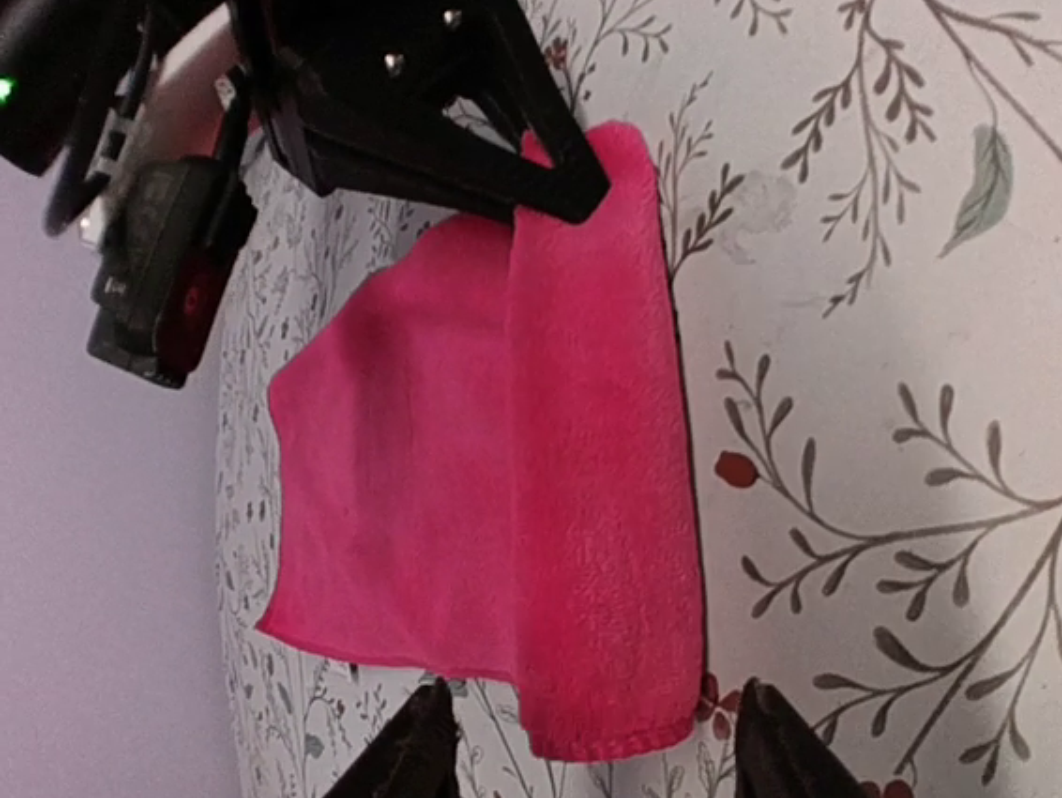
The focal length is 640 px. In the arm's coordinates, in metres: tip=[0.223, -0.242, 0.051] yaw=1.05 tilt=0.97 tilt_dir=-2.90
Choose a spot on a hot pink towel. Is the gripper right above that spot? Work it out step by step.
Hot pink towel: pixel (490, 511)
Going straight down, the gripper lands at: (754, 663)
Gap right in the picture ≈ -0.083 m
Gap up in the picture ≈ 0.033 m
Picture right, in the arm's axes = (cos(yaw), sin(yaw)) = (cos(1.05), sin(1.05)) = (0.498, 0.867)
Picture up, in the arm's axes = (-sin(yaw), cos(yaw)) = (-0.867, 0.498)
Move = gap right * picture right + gap up * picture up = -0.083 * (0.498, 0.867) + 0.033 * (-0.867, 0.498) = (-0.070, -0.056) m
Target = tip + move = (0.223, -0.242) + (-0.070, -0.056) = (0.153, -0.298) m
Length of the move = sqrt((-0.070)^2 + (-0.056)^2) = 0.090 m
Lined up (within 0.02 m)? 0.090 >= 0.02, so no
